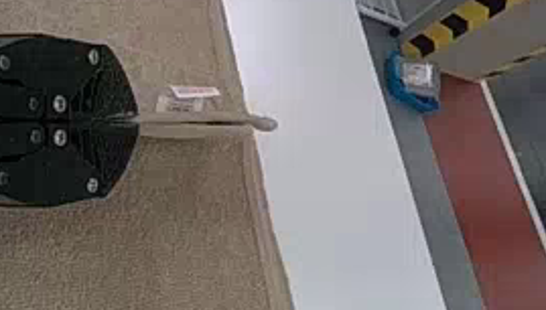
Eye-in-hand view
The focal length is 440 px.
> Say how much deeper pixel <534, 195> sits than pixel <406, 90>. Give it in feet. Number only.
2
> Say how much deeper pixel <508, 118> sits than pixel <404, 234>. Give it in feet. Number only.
8
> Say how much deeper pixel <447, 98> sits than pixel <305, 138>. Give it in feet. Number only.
7
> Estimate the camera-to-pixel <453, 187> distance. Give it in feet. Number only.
7
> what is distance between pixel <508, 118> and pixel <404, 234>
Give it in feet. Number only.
9
